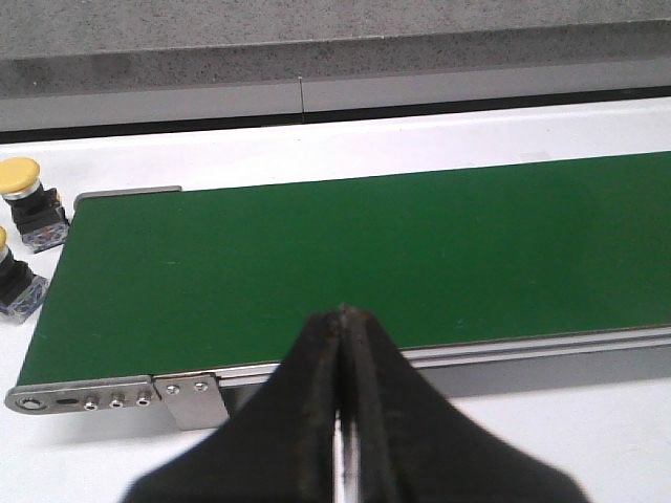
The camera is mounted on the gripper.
Q: The point at (617, 52) is how far from the point at (193, 231) (millimetres)? Number only.
A: 450
Q: distance from camera to the point at (284, 138) (millimetres)? Number only.
A: 537
Q: From where the camera stands, is the point at (273, 420) or the point at (503, 190) closer?
A: point at (273, 420)
Q: the point at (249, 443) further than 100 millimeters from cam
A: no
Q: Which is the more distant of the point at (617, 52) and the point at (460, 178)?
A: point at (617, 52)
Q: the camera and the point at (193, 231) more than 200 millimeters apart?
A: yes
